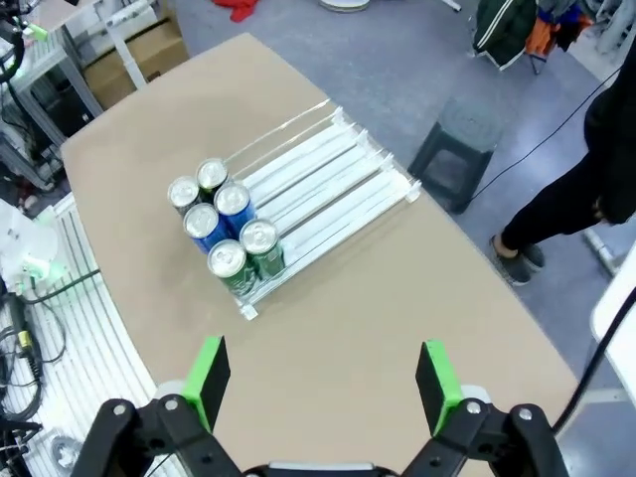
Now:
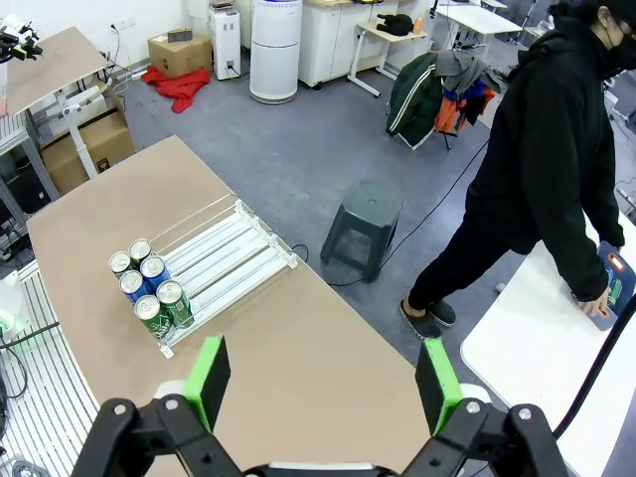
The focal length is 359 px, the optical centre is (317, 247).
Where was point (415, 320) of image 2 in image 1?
[506, 261]
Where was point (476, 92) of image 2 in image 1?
[572, 18]
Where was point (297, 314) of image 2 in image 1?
[421, 263]
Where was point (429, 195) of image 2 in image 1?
[519, 121]
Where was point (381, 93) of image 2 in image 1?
[462, 8]
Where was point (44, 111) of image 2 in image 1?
[85, 32]
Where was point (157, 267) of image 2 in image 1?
[239, 200]
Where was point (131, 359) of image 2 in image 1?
[199, 321]
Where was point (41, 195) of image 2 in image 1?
[85, 117]
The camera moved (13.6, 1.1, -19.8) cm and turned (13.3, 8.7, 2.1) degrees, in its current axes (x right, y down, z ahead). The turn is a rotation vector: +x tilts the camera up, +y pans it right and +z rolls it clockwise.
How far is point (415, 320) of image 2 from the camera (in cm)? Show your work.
Same point in image 1: (506, 261)
Lens distortion: too large to triangulate
Estimated depth ≈ 172.8 cm
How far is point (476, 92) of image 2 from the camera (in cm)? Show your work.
Same point in image 1: (572, 18)
Lens distortion: too large to triangulate
Estimated depth ≈ 201.5 cm
